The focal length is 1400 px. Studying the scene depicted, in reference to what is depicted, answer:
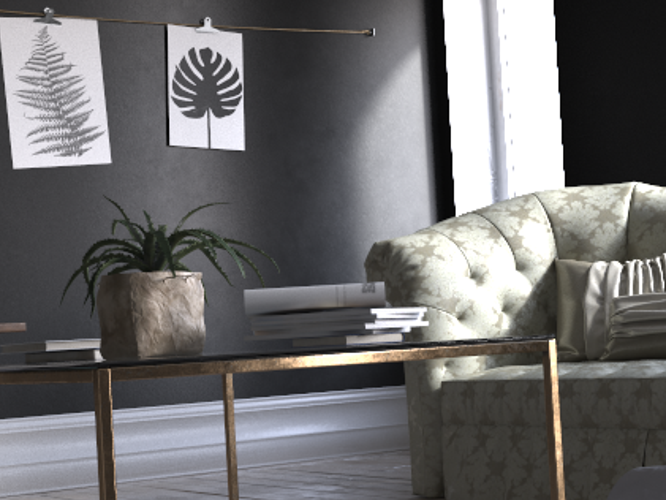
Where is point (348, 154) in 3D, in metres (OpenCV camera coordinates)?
(0.08, -0.48, 7.15)

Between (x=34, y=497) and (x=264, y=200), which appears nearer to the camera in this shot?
(x=34, y=497)

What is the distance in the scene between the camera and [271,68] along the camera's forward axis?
6.93m

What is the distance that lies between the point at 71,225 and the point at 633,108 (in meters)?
2.58

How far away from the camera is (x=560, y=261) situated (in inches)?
207

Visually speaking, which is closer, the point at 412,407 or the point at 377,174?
the point at 412,407

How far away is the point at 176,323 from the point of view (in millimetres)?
3220

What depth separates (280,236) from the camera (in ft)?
22.6

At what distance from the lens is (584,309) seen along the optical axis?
4.98 metres

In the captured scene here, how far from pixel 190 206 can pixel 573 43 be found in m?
1.97

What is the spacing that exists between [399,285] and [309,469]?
162 centimetres

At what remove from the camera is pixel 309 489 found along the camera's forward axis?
18.1 ft

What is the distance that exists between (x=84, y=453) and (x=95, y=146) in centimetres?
137

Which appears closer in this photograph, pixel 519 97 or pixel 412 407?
pixel 412 407

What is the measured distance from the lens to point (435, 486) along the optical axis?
492 centimetres

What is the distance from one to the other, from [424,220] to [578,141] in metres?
1.08

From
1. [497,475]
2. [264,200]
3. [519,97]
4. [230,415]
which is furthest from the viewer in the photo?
[519,97]

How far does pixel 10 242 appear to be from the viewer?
20.0ft

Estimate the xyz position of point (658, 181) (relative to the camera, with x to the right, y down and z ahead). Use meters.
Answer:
(1.45, -0.31, 6.22)

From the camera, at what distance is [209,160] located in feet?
22.0

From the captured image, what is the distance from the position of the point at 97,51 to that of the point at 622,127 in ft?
7.91

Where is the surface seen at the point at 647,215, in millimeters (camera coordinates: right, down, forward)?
(1196, -129, 5299)

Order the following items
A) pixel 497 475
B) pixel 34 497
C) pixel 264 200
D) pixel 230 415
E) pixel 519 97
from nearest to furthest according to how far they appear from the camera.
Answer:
pixel 230 415
pixel 497 475
pixel 34 497
pixel 264 200
pixel 519 97
